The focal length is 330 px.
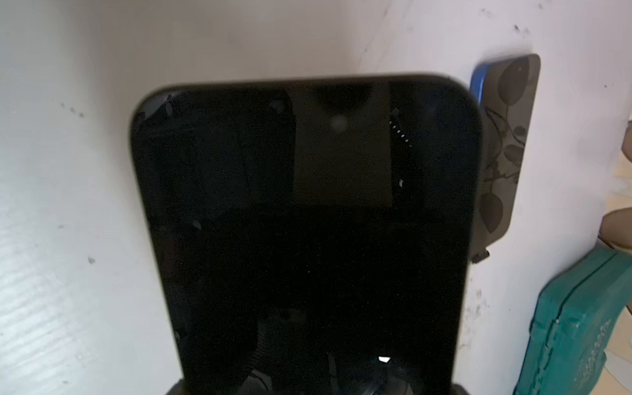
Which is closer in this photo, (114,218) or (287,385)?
(287,385)

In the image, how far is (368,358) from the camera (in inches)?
3.21

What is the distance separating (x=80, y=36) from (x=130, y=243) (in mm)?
73

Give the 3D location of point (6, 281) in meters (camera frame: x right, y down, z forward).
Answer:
(-0.114, 0.029, 0.119)

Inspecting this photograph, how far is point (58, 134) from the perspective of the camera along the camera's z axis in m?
0.117

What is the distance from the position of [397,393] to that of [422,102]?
6.9 centimetres

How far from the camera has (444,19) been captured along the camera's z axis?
201 millimetres

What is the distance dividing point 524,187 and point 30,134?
36.1 cm

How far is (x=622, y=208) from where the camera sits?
0.470 metres

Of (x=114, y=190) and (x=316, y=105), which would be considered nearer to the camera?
(x=316, y=105)

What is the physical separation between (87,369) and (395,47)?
0.703 ft

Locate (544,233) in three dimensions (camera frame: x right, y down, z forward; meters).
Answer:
(0.265, 0.039, 0.371)

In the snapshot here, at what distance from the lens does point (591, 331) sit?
1.284ft

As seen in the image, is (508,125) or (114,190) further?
(508,125)

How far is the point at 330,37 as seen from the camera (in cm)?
16.4

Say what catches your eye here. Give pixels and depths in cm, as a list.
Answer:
- glossy black phone (309, 230): 7.4 cm

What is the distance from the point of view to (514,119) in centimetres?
26.1

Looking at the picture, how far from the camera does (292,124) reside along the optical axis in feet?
0.227
